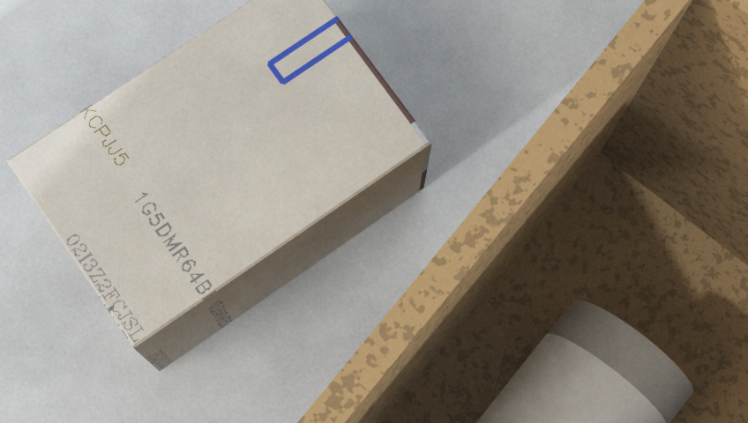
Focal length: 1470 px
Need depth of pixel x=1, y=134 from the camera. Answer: ~54.5 centimeters
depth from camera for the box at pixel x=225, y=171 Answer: ~47.7 centimeters
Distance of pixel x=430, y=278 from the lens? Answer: ~36.1 centimeters
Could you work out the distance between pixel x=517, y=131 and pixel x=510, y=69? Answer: ~2.5 centimeters
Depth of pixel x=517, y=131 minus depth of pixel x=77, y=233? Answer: ~7.5 centimeters
